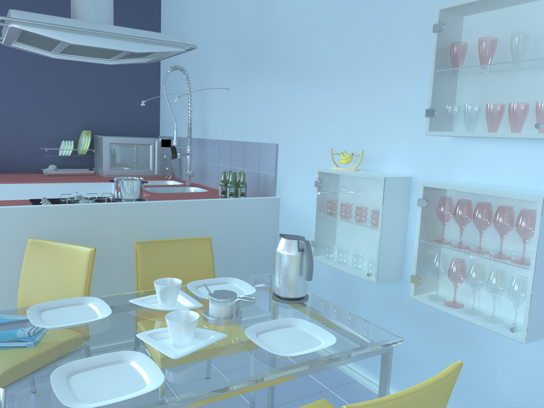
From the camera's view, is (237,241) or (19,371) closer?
(19,371)

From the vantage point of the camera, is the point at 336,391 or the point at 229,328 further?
the point at 336,391

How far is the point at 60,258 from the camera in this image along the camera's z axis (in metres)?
1.89

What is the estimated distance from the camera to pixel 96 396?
101 centimetres

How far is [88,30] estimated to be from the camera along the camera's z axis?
6.98 feet

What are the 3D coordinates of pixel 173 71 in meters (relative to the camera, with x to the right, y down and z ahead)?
(-0.88, -1.19, 4.25)

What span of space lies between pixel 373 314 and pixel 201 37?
2585mm

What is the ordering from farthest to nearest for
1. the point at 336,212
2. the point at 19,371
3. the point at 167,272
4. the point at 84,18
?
the point at 84,18, the point at 336,212, the point at 167,272, the point at 19,371

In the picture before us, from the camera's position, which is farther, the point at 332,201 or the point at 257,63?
the point at 257,63

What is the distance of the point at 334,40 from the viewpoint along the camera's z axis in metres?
2.37

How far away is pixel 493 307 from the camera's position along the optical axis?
151cm

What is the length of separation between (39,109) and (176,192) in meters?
1.72

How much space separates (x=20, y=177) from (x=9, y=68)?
3.05 ft

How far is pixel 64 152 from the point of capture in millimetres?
4071

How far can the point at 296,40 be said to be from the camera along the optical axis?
2644mm

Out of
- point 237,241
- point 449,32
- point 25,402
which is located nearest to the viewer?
point 25,402

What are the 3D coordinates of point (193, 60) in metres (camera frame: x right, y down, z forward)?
(-0.64, -1.17, 3.86)

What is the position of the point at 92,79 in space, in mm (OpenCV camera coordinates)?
(-1612, -1115, 4236)

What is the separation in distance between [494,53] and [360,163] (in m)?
0.86

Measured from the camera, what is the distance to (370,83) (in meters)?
2.16

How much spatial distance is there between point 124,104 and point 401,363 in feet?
11.3

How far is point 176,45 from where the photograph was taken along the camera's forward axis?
2.40 m

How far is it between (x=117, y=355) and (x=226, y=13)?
2.78 metres
